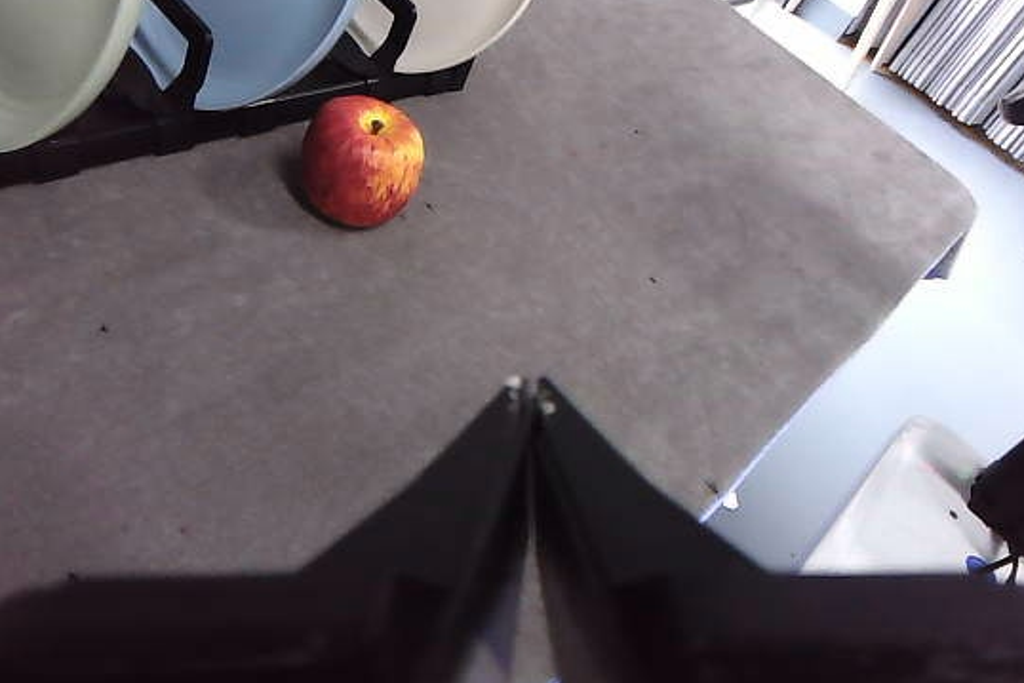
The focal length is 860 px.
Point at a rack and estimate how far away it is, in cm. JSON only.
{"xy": [137, 118], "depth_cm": 49.5}
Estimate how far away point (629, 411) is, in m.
0.507
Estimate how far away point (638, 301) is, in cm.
58.3
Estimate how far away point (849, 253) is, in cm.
73.6
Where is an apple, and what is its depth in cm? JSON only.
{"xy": [360, 141], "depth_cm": 48.5}
